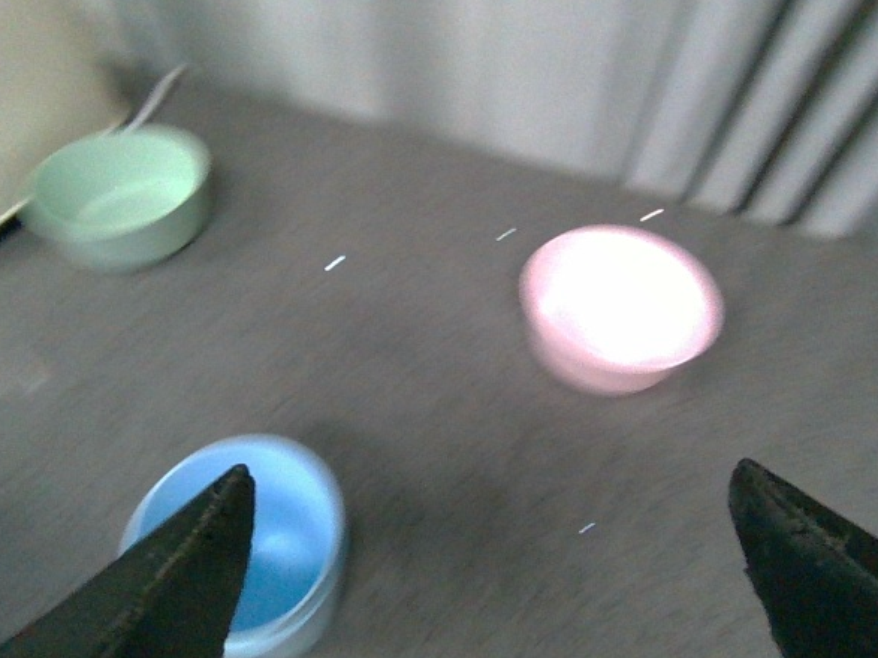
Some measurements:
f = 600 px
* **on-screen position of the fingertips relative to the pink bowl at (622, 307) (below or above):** below
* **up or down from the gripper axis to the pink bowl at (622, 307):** down
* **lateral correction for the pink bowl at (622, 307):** right
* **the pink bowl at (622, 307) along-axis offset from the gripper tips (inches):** 12.0
